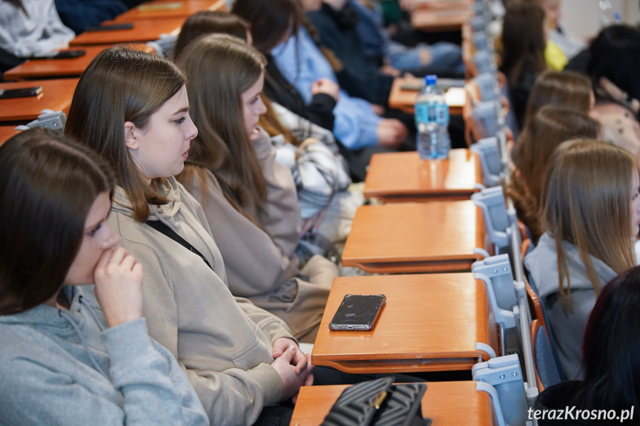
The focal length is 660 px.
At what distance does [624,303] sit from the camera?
1.20 metres

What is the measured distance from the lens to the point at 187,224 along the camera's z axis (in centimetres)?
161

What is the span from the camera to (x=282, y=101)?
9.56 feet

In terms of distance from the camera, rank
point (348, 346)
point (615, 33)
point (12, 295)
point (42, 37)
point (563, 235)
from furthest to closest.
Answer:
point (615, 33) → point (42, 37) → point (563, 235) → point (348, 346) → point (12, 295)

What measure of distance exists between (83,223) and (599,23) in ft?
24.4

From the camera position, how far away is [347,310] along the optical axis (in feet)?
5.25

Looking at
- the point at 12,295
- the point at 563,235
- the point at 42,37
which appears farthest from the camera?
the point at 42,37

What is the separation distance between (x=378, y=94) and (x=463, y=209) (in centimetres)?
238

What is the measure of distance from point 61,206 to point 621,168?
59.5 inches

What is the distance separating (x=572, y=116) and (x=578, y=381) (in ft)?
5.14

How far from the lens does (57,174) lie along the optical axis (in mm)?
1113

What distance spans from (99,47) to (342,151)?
1.25m

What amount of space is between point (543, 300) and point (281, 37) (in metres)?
1.67

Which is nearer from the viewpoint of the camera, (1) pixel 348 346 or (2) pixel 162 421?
(2) pixel 162 421

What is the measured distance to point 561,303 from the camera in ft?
6.19

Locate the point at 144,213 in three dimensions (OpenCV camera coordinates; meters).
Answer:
(-0.38, 0.00, 1.45)

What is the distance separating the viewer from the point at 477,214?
2111 millimetres

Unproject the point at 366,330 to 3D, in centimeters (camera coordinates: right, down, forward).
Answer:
(11, 27, 152)

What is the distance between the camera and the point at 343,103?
143 inches

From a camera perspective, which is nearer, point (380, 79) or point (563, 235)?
point (563, 235)

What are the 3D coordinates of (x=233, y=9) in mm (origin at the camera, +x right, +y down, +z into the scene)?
(-394, -934, 3039)

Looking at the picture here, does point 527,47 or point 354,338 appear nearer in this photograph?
point 354,338

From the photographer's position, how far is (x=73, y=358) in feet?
3.75
